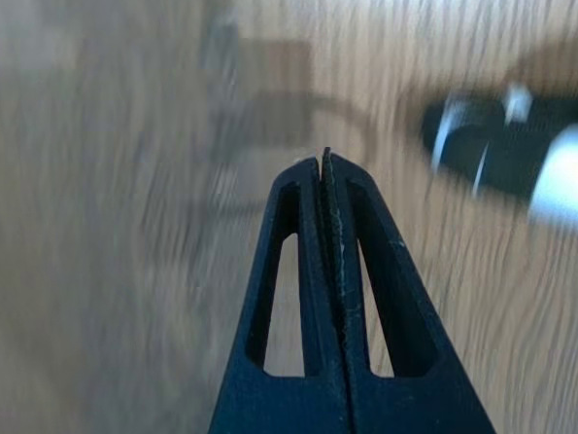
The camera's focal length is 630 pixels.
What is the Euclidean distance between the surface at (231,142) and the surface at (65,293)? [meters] 0.142 meters
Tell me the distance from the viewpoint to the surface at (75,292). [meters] 0.378 meters
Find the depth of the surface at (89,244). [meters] 0.366 meters
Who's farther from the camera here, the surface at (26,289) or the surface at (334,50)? the surface at (26,289)
